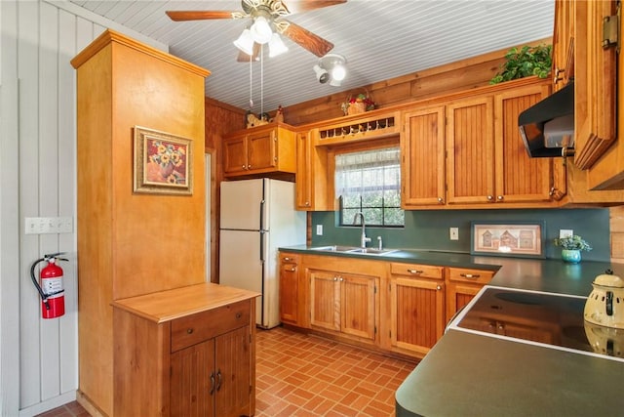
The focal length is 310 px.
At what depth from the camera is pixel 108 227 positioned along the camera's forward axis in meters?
1.94

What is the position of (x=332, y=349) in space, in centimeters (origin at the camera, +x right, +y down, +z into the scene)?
(20, 137, 304)

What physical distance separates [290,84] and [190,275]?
2425 mm

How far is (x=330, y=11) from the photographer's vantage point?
7.61 feet

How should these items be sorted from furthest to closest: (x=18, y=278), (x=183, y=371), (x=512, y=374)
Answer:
(x=18, y=278) → (x=183, y=371) → (x=512, y=374)

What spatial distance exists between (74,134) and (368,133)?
253cm

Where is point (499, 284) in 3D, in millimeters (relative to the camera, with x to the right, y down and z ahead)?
(978, 396, 1626)

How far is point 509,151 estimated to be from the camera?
2.53 metres

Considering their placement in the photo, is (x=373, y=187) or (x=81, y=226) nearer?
(x=81, y=226)

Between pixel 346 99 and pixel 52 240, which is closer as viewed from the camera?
pixel 52 240

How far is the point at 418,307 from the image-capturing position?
2.67m

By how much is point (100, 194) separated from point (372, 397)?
7.58ft

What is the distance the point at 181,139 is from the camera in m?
2.25

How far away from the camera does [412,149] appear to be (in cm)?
299

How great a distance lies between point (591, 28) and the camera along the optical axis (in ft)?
1.77

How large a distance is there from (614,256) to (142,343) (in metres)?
3.29

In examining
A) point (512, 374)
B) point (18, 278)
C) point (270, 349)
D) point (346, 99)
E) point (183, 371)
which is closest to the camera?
point (512, 374)

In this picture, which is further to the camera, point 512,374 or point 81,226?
point 81,226

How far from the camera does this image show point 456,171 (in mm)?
2768

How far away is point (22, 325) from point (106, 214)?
0.96 meters

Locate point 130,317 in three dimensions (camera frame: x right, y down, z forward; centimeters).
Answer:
(-102, 61, 175)

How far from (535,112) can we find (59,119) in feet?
9.22

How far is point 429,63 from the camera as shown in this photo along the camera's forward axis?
3.11 m
